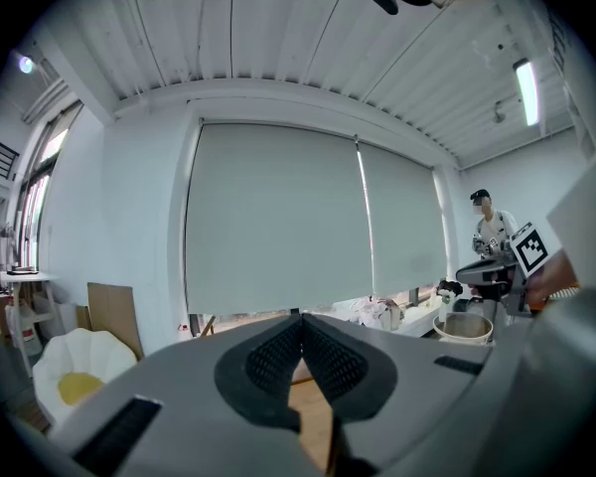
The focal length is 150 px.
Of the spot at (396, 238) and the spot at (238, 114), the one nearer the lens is the spot at (238, 114).
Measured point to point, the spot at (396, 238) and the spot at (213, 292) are 75.9 inches apart.
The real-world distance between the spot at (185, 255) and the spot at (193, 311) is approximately 18.0 inches.
